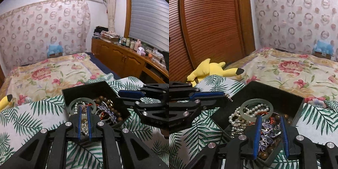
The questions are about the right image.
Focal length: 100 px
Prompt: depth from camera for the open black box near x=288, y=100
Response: ~7.3 inches.

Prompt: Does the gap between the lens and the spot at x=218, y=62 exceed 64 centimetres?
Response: Yes.

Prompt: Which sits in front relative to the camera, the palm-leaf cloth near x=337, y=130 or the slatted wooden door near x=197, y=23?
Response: The palm-leaf cloth.

